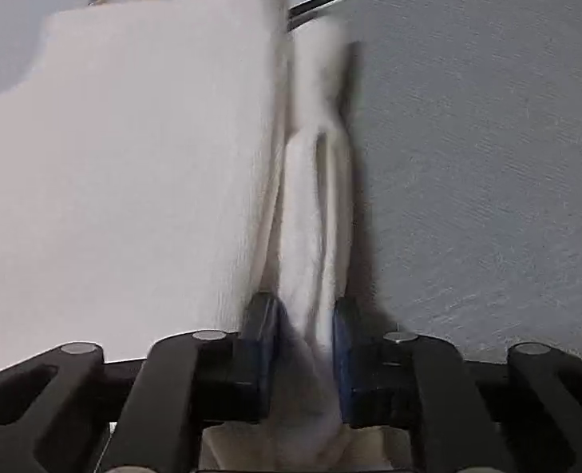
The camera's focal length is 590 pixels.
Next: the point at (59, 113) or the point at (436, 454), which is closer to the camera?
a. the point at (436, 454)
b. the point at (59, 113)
a
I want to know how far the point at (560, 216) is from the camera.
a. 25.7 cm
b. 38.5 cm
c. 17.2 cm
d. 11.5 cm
c
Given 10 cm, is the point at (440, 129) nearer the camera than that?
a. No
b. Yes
a
